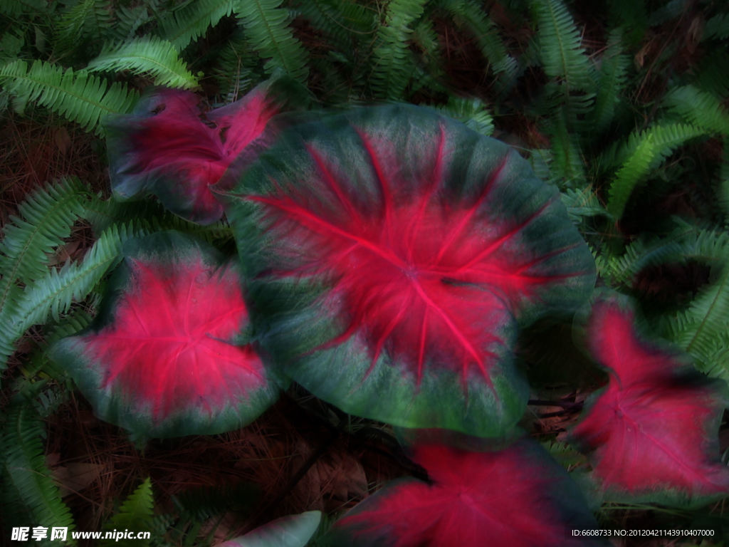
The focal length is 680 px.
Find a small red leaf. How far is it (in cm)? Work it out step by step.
Pixel: (171, 344)
Endpoints: (158, 235), (182, 434)
Size in pixels = √((182 - 158)² + (434 - 235)²) = 200 px
Physical size ≈ 18.0 cm
Depth = focal length · physical size / size in pixels = 680 · 18.0 / 200 = 61.2 cm
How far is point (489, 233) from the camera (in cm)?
57.3
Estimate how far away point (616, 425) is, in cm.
60.1
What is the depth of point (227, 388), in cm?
60.1
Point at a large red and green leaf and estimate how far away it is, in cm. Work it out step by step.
Pixel: (404, 266)
Endpoints: (255, 163), (524, 388)
Size in pixels = √((524 - 255)² + (388 - 163)²) = 351 px
Physical size ≈ 28.4 cm
Depth = focal length · physical size / size in pixels = 680 · 28.4 / 351 = 55.0 cm
